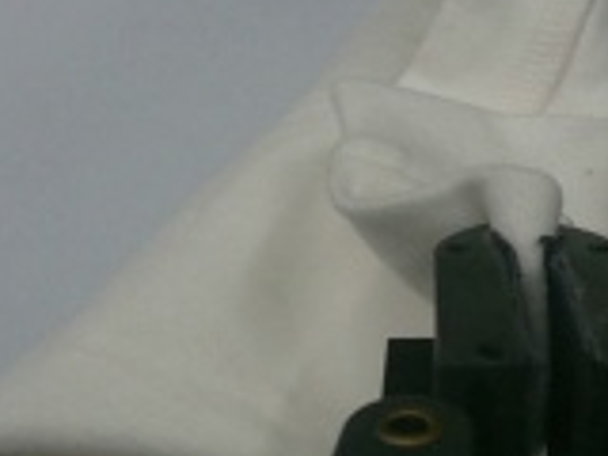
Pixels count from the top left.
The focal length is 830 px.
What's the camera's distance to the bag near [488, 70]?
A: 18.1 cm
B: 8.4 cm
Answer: A
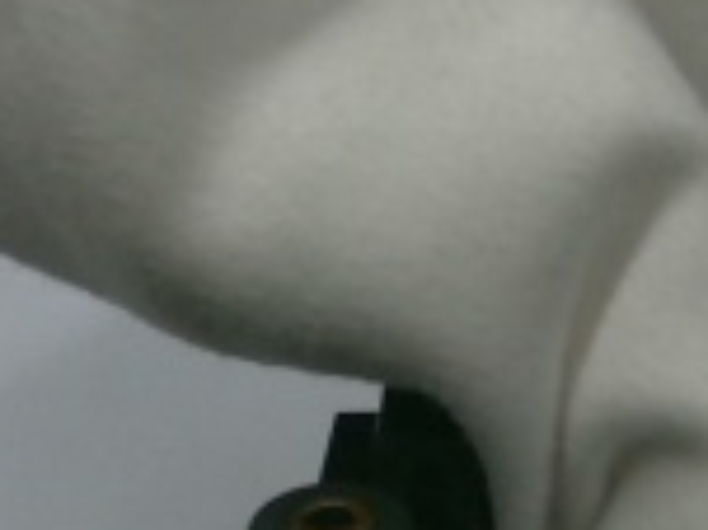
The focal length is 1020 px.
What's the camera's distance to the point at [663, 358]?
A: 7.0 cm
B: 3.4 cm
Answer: A
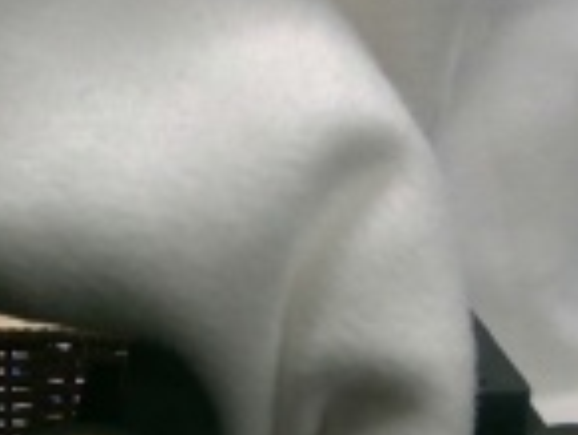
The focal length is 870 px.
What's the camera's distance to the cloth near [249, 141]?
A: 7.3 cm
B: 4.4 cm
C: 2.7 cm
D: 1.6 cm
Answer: A
